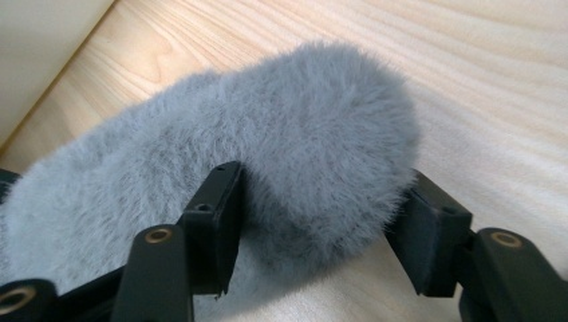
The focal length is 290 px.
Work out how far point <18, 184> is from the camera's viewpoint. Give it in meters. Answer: 0.170 meters.
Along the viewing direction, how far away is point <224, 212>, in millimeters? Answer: 74 millimeters.
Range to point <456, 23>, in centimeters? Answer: 13.7 centimeters.
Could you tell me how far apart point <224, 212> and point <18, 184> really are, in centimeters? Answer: 17.0 centimeters.
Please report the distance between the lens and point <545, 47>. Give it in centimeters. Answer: 12.1 centimeters.
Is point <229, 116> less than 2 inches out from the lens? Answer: No.
